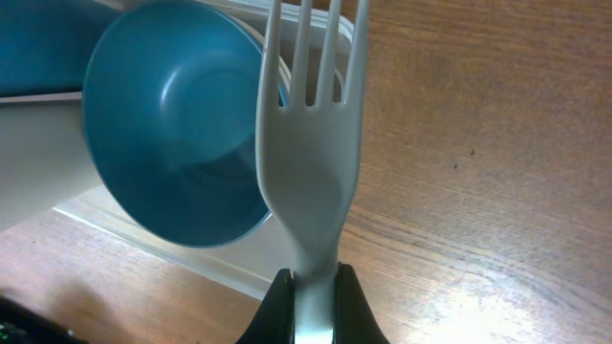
[request] Depth to pixel x=55, y=324, please. I need it in inches. A rough figure will do. Format: JSON
[reply] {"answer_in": 19}
[request] Looking at this photo, what's the depth of pixel x=609, y=186? I need it in inches. A rough figure will do. Format: JSON
[reply] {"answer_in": 9}
[request] Now find how far pixel x=577, y=99 is from pixel x=88, y=104. I need it in inches. A rough figure will do. Format: JSON
[reply] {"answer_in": 14}
[request] What's the z-distance of pixel x=547, y=55 from the camera? I need it in inches. A rough figure will do. Format: JSON
[reply] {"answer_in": 8}
